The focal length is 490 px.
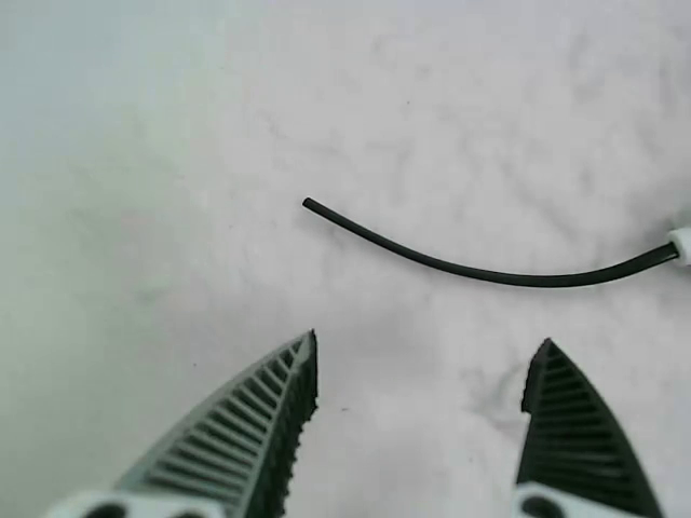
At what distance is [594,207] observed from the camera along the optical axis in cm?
16.6

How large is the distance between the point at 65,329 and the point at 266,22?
0.487ft

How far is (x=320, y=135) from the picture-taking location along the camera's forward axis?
0.189 metres

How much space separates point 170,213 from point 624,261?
0.544 feet

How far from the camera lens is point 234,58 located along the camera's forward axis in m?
0.203

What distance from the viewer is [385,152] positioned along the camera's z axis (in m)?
0.183

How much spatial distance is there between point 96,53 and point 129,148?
51 millimetres

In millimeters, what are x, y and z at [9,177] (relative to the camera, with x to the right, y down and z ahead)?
(-147, -36, 212)

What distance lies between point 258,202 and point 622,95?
0.136 metres

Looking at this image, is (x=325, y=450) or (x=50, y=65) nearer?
(x=325, y=450)

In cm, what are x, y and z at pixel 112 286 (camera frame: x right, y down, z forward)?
(-9.2, 1.0, 19.2)

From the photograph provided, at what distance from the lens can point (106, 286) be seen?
19.3 cm

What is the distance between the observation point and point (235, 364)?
0.177 m

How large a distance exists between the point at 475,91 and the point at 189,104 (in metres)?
0.115

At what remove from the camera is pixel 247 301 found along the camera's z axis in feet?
0.594

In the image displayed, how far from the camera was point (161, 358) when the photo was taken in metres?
0.183

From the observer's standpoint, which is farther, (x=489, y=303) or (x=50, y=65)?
(x=50, y=65)

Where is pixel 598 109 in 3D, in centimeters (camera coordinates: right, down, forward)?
(8.8, -5.3, 17.2)

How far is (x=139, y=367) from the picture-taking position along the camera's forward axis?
0.183 m

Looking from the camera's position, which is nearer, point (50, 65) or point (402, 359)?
point (402, 359)

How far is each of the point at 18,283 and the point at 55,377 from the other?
4.3cm
